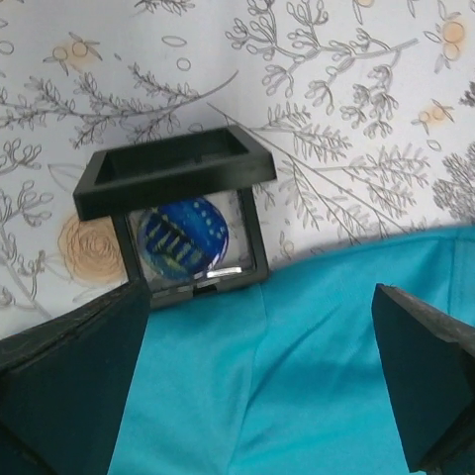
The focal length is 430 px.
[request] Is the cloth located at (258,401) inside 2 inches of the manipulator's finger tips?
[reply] Nope.
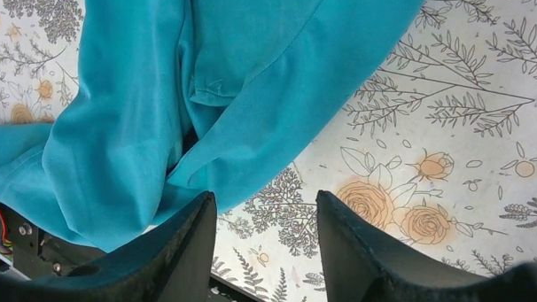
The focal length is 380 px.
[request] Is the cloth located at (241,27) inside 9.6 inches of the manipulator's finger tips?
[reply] Yep.
